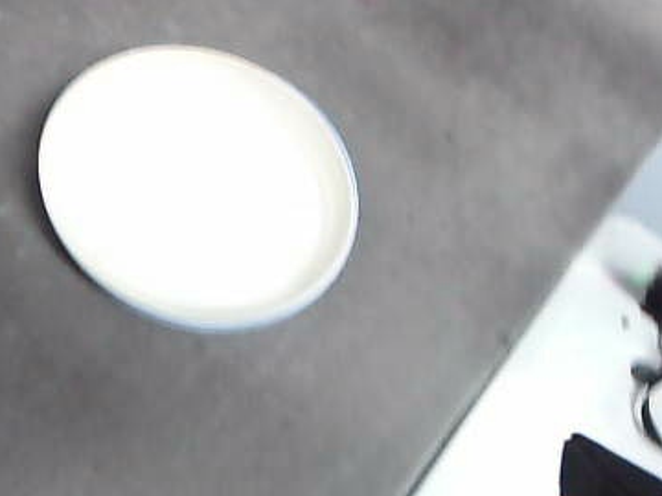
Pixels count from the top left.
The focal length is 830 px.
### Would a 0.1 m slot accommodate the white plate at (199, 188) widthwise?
No.

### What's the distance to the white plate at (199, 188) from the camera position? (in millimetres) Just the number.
548

